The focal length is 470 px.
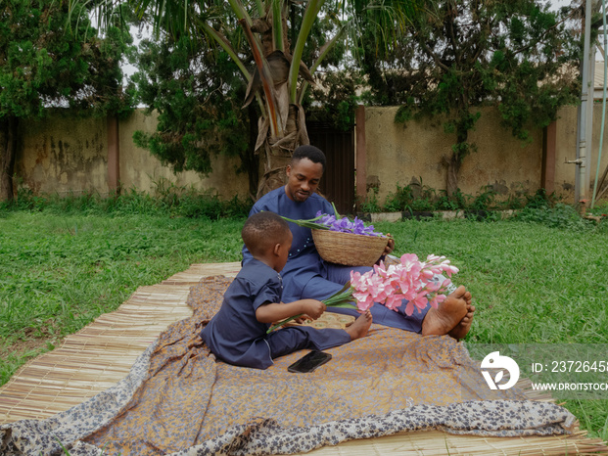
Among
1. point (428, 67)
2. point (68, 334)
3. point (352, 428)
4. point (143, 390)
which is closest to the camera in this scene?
point (352, 428)

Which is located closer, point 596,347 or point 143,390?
point 143,390

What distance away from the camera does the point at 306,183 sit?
10.4ft

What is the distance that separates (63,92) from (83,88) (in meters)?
0.53

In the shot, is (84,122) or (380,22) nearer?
(380,22)

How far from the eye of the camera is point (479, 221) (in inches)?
313

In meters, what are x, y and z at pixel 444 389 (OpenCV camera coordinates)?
(0.61, 0.70, 2.02)

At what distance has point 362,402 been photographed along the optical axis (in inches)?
77.1

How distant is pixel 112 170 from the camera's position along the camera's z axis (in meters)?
8.82

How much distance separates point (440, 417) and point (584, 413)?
66 cm

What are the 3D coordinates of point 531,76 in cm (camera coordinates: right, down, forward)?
(380, -253, 780)

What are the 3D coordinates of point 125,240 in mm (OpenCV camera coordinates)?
(-2257, 156, 5930)

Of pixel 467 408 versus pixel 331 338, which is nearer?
pixel 467 408

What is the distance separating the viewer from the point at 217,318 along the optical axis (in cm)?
247

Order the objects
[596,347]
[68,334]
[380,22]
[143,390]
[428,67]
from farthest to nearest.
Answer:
1. [428,67]
2. [380,22]
3. [68,334]
4. [596,347]
5. [143,390]

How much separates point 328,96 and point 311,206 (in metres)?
5.33

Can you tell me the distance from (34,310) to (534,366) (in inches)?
131

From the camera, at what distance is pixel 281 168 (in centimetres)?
585

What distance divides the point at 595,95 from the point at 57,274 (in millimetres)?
12011

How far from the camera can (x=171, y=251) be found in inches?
221

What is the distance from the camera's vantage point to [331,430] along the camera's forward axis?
1742mm

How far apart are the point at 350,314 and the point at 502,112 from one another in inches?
248

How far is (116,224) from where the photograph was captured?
716 cm
